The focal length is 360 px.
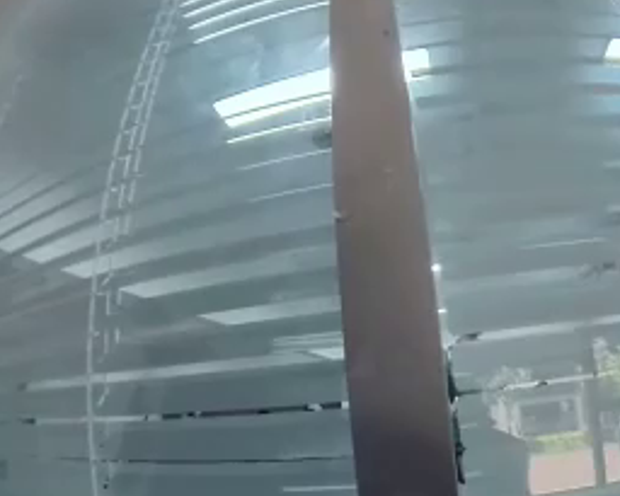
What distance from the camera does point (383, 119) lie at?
0.137 m

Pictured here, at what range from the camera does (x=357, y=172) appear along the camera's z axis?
0.437ft

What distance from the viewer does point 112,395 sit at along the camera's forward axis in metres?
0.189

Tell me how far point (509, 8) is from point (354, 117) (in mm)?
158

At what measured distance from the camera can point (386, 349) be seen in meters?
0.110

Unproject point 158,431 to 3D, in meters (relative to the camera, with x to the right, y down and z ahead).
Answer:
(-0.081, 0.087, 0.172)

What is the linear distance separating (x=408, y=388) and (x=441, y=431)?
17 millimetres

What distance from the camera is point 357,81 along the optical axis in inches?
5.81

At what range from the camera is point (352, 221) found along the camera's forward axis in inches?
5.01

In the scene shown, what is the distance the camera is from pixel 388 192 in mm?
127

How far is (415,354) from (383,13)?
5.83 inches

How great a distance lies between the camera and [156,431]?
173 millimetres

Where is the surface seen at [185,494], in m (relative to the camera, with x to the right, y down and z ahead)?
(-0.068, 0.114, 0.155)

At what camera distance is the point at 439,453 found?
0.092m

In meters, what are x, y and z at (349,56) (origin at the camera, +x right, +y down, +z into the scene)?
(0.013, -0.081, 0.153)
